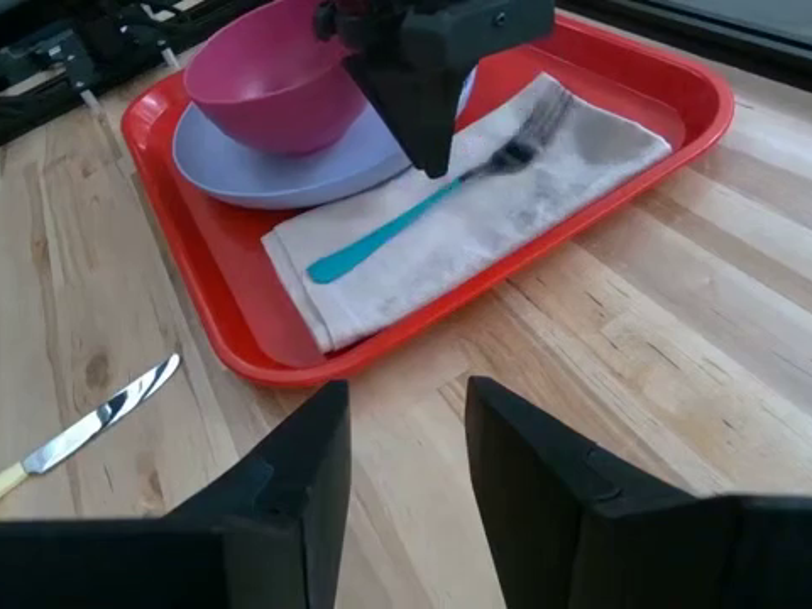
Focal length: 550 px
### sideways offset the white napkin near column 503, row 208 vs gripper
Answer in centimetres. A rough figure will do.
right: 8 cm

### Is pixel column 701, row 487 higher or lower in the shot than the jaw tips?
lower

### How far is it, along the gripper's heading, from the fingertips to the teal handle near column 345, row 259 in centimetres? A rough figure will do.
24 cm

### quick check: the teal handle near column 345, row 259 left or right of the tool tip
left

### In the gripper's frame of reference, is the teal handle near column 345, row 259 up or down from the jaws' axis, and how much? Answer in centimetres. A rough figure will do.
down: 4 cm

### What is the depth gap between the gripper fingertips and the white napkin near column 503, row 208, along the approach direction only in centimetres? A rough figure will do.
24 cm

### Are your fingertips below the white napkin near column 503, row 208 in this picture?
yes

